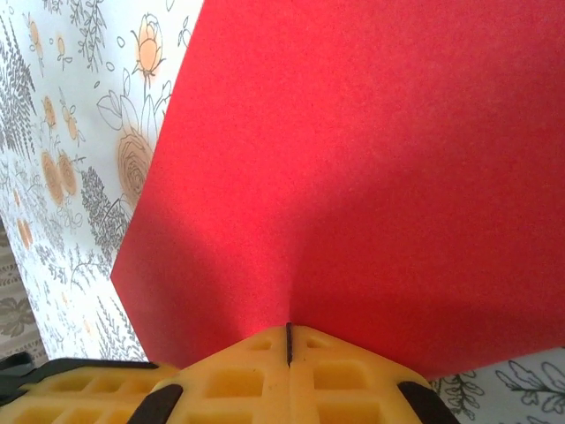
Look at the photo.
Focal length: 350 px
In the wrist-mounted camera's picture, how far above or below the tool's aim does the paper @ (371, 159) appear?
52 mm up
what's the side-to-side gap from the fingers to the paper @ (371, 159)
16 mm to the right
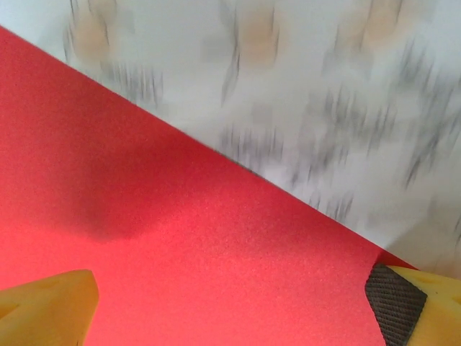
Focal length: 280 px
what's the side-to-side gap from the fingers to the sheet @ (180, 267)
20 mm to the left
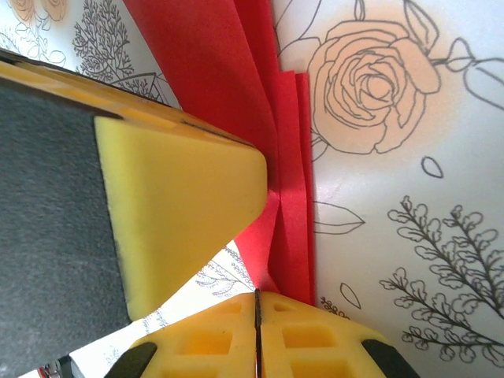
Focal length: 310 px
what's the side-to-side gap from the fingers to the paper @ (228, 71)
8 mm to the left
